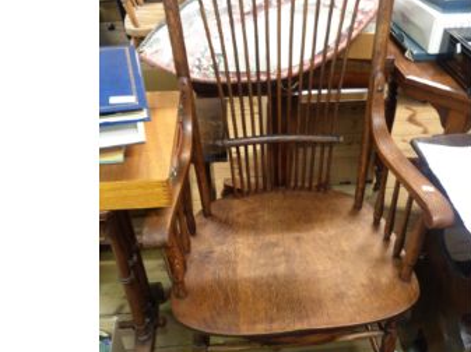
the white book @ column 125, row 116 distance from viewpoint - 1.24m
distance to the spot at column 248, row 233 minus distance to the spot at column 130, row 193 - 0.38m
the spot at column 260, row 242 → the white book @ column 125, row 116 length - 0.55m
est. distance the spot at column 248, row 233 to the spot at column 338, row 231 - 0.25m
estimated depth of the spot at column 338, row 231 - 1.65m
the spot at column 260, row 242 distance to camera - 1.60m
